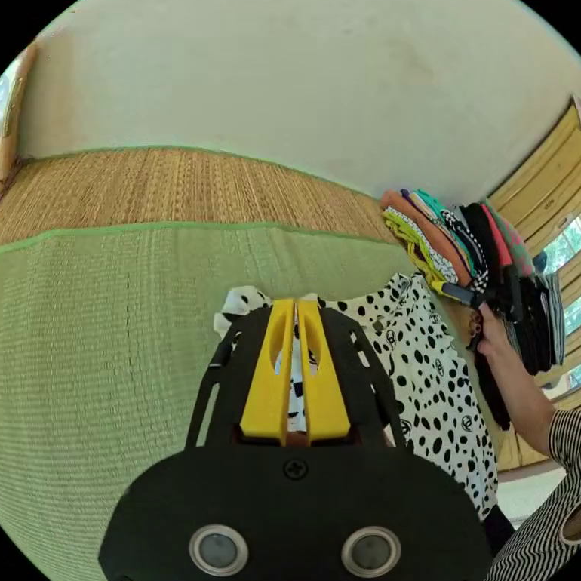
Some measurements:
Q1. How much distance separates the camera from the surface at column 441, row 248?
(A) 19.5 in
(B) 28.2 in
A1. (A)

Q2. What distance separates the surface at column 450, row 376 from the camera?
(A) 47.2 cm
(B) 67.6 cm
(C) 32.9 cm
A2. (C)

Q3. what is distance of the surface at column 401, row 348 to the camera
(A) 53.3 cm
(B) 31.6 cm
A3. (B)

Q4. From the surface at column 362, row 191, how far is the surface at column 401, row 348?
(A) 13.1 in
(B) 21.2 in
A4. (B)

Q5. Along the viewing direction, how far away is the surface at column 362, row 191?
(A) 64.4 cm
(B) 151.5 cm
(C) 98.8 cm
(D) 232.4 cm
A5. (A)

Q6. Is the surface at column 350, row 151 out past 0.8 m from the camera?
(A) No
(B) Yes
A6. (A)

